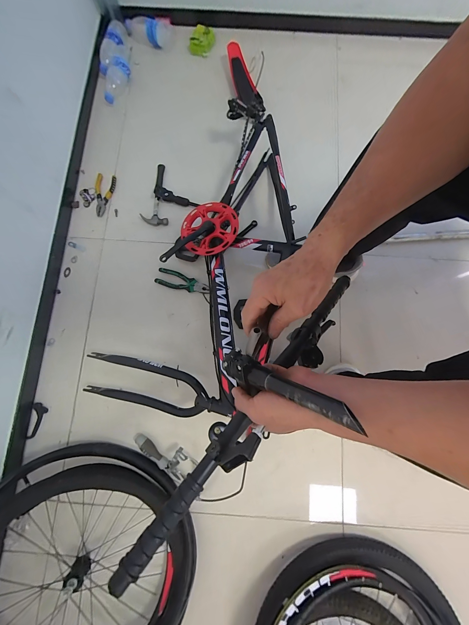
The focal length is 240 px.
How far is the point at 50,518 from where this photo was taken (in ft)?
2.089

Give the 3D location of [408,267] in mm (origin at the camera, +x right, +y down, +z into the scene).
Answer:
(597, -156, 830)

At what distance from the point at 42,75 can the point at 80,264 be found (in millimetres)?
632

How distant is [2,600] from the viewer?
0.548 meters

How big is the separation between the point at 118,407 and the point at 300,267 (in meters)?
0.688

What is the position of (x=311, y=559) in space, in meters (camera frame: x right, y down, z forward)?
(0.195, 0.628, 0.613)

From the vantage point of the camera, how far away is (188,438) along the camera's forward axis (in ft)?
2.251

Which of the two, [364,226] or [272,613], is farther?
[272,613]

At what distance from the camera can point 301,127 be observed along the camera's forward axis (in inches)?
45.18

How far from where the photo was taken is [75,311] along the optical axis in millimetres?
754

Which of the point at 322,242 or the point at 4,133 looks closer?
the point at 322,242

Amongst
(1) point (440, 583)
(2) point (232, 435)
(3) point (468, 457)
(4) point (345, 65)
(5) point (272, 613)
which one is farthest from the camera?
(4) point (345, 65)

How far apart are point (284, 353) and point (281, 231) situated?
1.824 ft

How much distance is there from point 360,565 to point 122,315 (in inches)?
36.65

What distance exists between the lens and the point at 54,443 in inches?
26.87

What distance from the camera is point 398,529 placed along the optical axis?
2.209 feet

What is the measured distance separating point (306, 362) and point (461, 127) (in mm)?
337

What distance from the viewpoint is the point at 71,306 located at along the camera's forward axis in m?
0.757

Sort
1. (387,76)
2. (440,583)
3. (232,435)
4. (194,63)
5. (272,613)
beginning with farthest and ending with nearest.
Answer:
(387,76)
(194,63)
(440,583)
(272,613)
(232,435)

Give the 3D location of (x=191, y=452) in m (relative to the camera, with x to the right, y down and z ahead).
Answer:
(-0.119, 0.389, 0.669)

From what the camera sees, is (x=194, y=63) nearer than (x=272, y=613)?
No

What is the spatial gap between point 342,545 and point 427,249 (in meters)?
0.930

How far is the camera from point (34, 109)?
888mm
